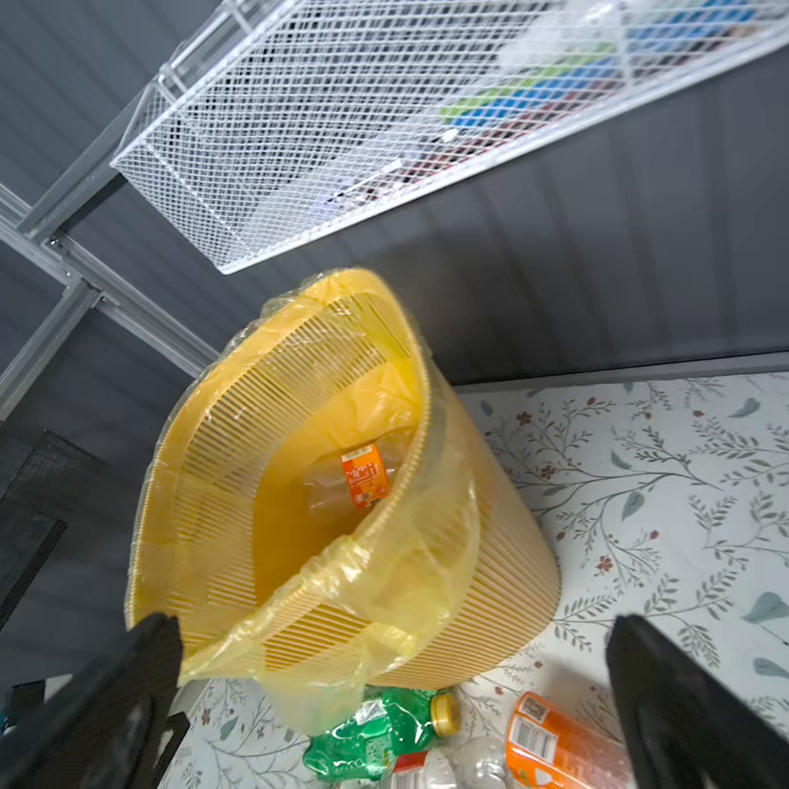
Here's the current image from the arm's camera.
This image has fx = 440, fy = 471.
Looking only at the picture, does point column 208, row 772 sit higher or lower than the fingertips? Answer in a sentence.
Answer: In the picture, point column 208, row 772 appears lower than the fingertips.
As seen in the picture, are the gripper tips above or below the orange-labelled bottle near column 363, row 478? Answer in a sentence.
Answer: The gripper tips appear below the orange-labelled bottle near column 363, row 478 in the picture.
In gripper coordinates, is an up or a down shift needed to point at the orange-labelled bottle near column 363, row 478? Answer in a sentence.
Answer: Move the gripper down.
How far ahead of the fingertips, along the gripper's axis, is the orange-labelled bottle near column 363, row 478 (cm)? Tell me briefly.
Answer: 29.6 centimetres forward.
